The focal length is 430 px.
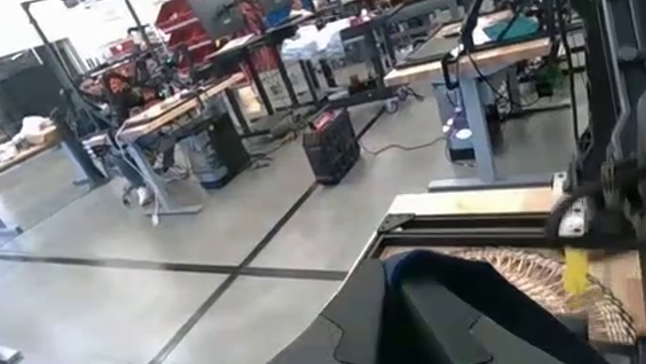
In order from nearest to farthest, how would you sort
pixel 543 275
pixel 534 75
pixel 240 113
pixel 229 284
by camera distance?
pixel 543 275
pixel 229 284
pixel 534 75
pixel 240 113

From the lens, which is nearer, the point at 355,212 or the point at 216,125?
the point at 355,212

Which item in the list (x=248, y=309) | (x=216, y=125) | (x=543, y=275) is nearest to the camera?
(x=543, y=275)

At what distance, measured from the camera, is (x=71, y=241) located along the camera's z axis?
4.627 meters

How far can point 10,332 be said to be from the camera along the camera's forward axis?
3.238m

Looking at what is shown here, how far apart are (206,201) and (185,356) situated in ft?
7.192

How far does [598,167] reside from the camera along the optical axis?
1.849ft

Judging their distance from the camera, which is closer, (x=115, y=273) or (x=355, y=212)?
(x=355, y=212)

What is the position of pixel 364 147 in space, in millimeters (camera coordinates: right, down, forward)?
(390, -312, 4029)

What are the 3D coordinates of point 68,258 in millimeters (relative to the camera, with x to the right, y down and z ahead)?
(-2409, 736, 4212)

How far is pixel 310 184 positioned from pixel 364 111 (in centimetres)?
157.9

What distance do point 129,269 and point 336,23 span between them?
312.6cm

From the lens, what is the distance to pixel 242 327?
7.600 ft

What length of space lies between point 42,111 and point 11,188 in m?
1.112

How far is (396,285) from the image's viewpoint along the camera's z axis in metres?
0.089

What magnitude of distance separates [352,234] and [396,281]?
2.679m

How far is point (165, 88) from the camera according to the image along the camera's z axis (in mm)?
4691

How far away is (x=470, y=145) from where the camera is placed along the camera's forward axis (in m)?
2.881

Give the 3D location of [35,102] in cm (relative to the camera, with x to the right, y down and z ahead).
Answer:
(-316.9, -87.2, 500.5)

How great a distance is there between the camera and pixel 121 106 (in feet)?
14.738

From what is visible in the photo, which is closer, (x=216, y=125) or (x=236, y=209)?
(x=236, y=209)

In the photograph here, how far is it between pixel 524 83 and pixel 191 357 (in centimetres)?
313.5

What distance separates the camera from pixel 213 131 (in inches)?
176.18
